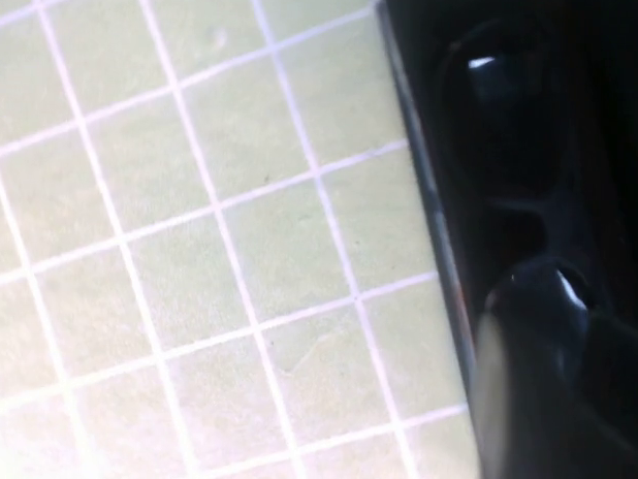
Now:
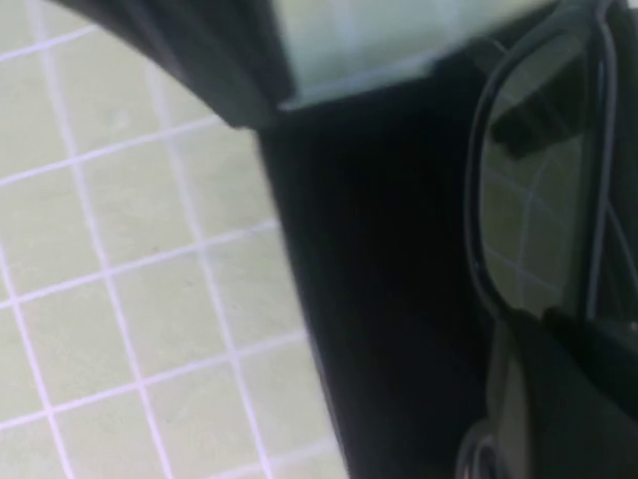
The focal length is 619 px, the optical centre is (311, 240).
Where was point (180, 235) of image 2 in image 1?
[293, 163]
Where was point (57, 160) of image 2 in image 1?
[159, 84]
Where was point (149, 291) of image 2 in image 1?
[261, 227]
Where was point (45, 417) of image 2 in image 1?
[155, 363]
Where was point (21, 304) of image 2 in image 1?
[128, 242]
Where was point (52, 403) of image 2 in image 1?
[163, 348]
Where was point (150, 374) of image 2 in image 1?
[265, 318]
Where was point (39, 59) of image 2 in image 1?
out of view
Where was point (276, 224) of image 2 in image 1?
[402, 144]
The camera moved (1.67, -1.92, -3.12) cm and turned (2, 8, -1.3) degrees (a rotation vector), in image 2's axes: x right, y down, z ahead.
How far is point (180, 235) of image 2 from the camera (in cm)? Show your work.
Same point in image 1: (293, 163)
Lens distortion: small
Corrected for the turn = (293, 163) rotated by (-2, -8, 1.3) degrees = (207, 183)
Shift in y = 183 − 235 = -52 px
Pixels from centre = 183 − 240 = -57 px
Depth = (focal length × move down − pixels from centre × move ahead) ÷ shift = (619 × (-1.92) − (-57) × (-3.12)) ÷ (-52) = (-1188.48 − 177.84) ÷ (-52) = -1366.32 ÷ (-52) = 26.3 cm
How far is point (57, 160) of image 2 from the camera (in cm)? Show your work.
Same point in image 1: (159, 84)
Lens distortion: small
Corrected for the turn = (159, 84) rotated by (-2, -8, 1.3) degrees = (69, 96)
Shift in y = 96 − 160 = -64 px
Pixels from centre = 96 − 240 = -144 px
Depth = (focal length × move down − pixels from centre × move ahead) ÷ shift = (619 × (-1.92) − (-144) × (-3.12)) ÷ (-64) = (-1188.48 − 449.28) ÷ (-64) = -1637.76 ÷ (-64) = 25.6 cm
